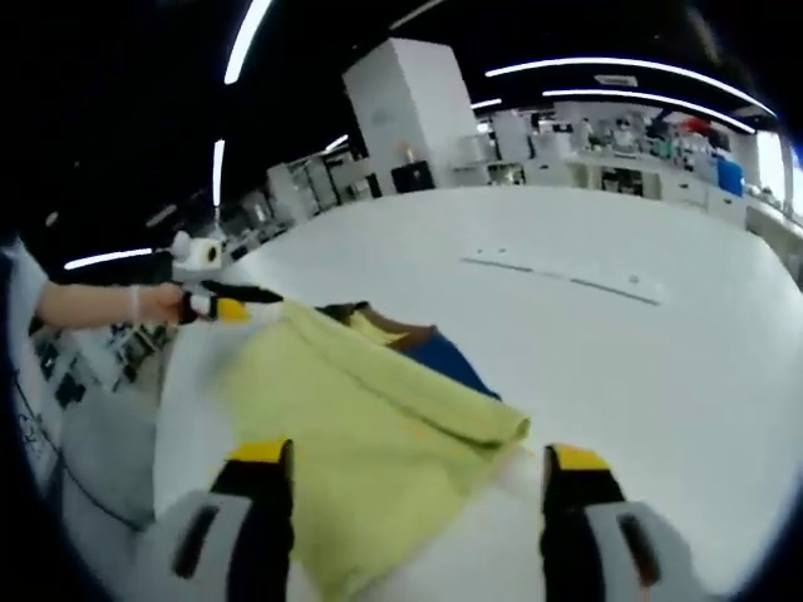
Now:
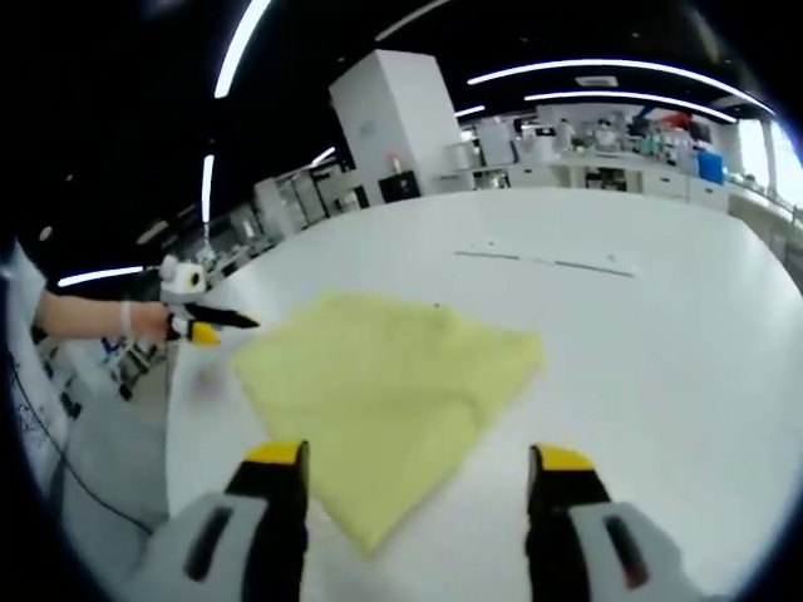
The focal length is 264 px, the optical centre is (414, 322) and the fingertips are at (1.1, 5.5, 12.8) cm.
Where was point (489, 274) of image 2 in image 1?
[495, 290]
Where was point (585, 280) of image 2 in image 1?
[603, 307]
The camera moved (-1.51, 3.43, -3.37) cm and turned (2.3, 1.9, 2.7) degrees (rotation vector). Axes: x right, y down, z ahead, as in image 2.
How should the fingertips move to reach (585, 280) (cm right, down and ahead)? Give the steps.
In image 1: (603, 307)
Lens distortion: too large to triangulate
Depth by eye: about 26.9 cm
Right of the camera: about 20.7 cm
Down from the camera: about -5.2 cm
From the fingertips = (right, down, depth) - fingertips = (20.7, -5.2, 26.9) - (1.1, 5.5, 12.8) = (19.6, -10.7, 14.1) cm
Would closing now pinch that exact spot? no
